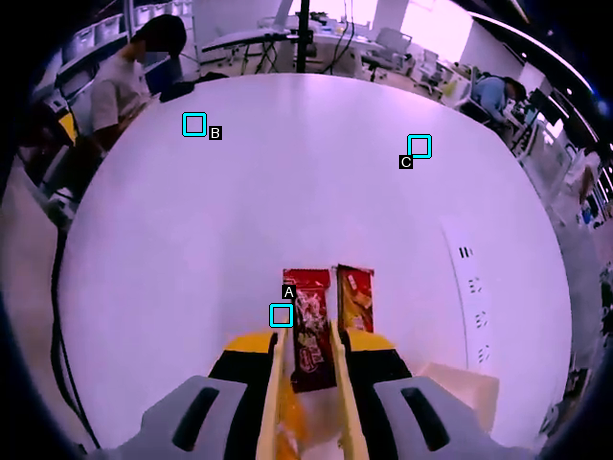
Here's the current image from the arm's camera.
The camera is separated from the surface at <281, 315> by 0.15 m.
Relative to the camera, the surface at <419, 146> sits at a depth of 0.28 m.
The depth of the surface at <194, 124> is 0.26 m.
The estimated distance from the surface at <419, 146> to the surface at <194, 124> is 0.38 m.
